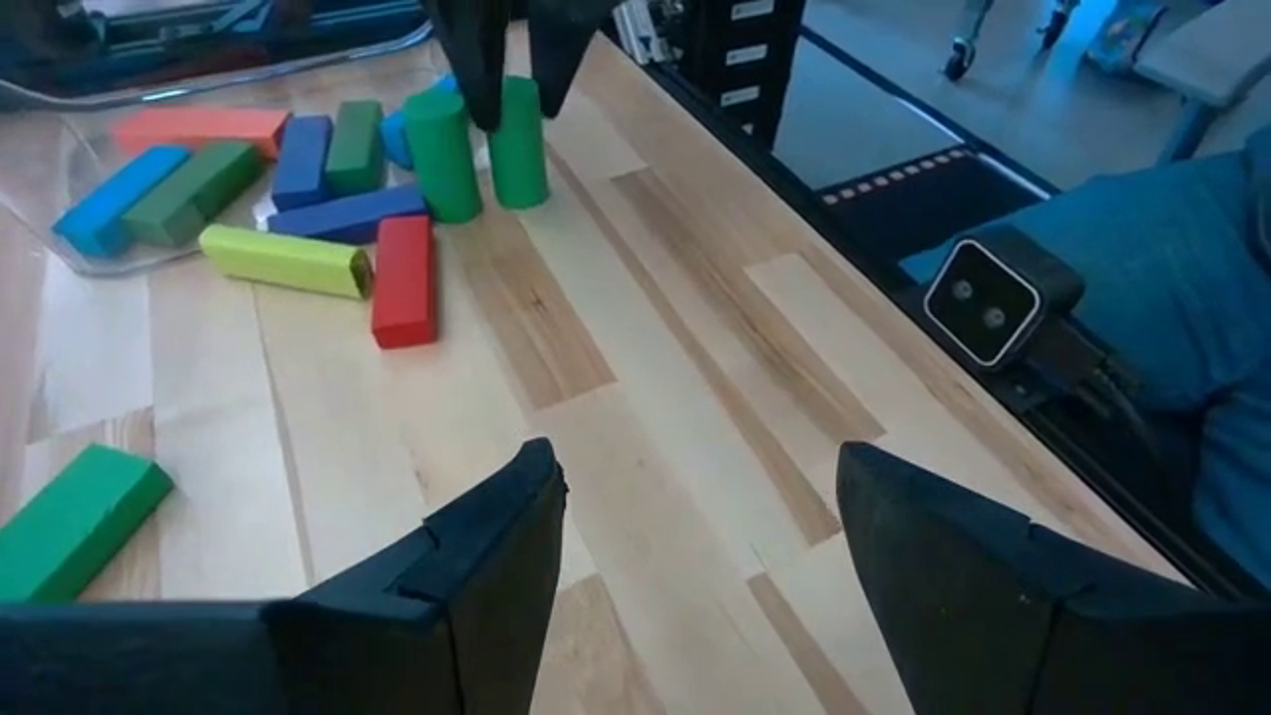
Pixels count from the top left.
(1) In photo terms, if a rope tied to the red bar at x=404, y=304 is pulled leftwards, does the red bar at x=404, y=304 move away from the centre or toward the centre?
Solution: away from the centre
(2) Want the green block at x=64, y=537 closer to the image centre? Push it from which side, left or right?
Solution: left
(3) Scanning upward from the bottom edge of the image, which of the green block at x=64, y=537 or the red bar at x=404, y=304 do you hit last?
Solution: the red bar
(4) Turned upside down by a half turn, would the image show the red bar at x=404, y=304 in its right half?
Solution: yes
(5) If a reach ended at the yellow-green bar at x=306, y=265 instead of the green block at x=64, y=537, which way must the arm go to fix it, right or left?
Solution: left
(6) Picture this frame reflected across its vertical center line. On which side of the yellow-green bar at x=306, y=265, left or right, does the green cylinder at x=519, y=159 land?
Solution: left
